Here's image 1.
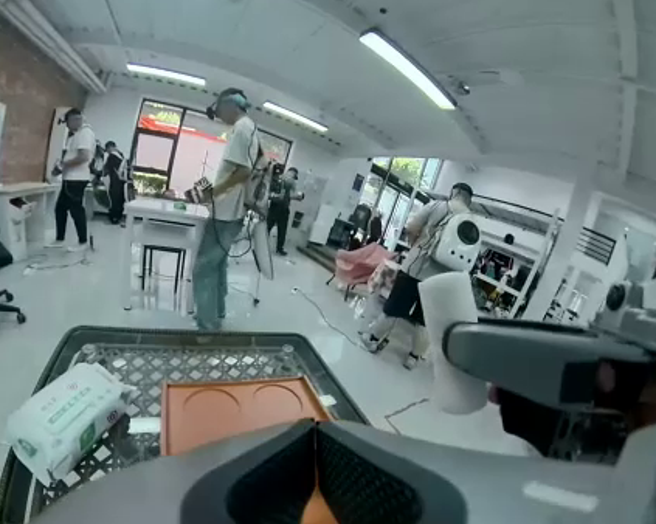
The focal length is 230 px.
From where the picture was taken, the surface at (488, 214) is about 2.86 m away.
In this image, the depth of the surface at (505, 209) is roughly 2.42 m.
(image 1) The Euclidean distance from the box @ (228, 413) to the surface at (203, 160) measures 5.49 m.
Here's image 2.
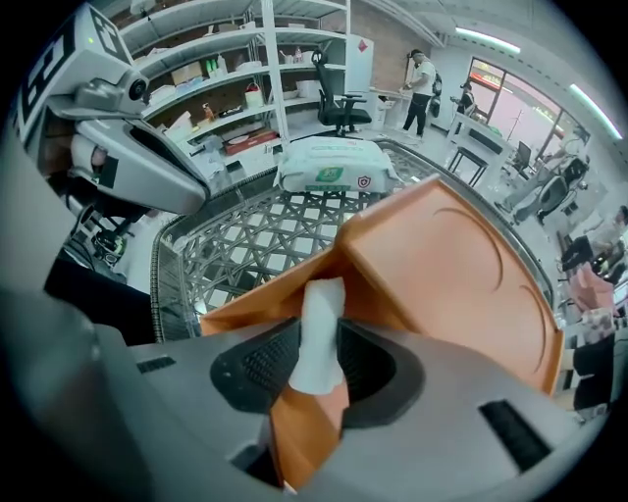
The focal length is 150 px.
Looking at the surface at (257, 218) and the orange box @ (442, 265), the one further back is the surface at (257, 218).
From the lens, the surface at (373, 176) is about 0.20 m away.
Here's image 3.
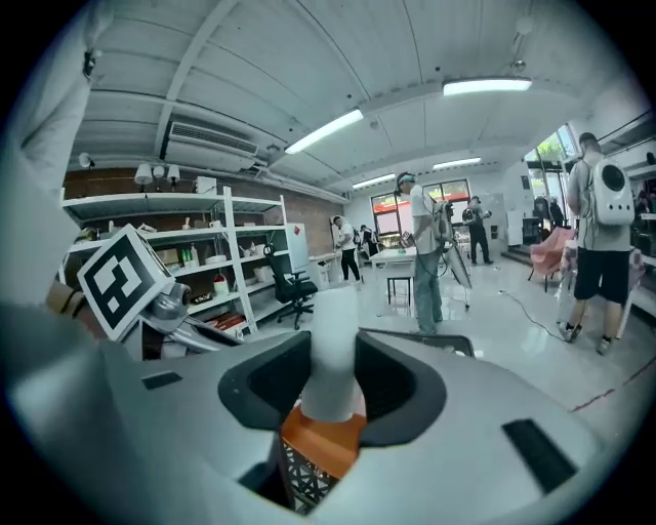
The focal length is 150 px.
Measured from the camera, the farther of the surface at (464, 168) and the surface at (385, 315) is the surface at (464, 168).
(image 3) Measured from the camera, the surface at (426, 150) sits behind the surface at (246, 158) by 0.69 m.
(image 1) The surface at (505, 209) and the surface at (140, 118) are 6.28 m apart.
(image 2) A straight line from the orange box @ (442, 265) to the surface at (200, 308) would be 0.25 m long.
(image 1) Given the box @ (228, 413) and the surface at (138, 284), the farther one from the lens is the surface at (138, 284).
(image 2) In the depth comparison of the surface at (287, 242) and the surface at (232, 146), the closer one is the surface at (287, 242).
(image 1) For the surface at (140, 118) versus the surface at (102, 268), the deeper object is the surface at (140, 118).
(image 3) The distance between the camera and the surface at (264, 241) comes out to 2.86 m.
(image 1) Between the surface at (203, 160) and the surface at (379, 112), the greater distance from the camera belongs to the surface at (203, 160).
